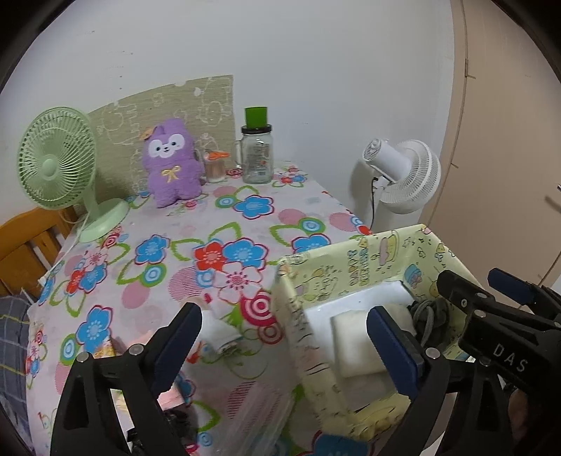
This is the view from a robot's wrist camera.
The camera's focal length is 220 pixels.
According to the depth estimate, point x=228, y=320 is 244 millimetres from the camera.
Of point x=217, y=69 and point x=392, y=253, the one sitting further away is point x=217, y=69.
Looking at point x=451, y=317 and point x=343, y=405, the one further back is point x=451, y=317.
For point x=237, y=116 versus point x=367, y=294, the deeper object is point x=237, y=116.
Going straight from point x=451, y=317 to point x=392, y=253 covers 114 millimetres.
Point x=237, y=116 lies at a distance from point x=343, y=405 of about 630 millimetres.
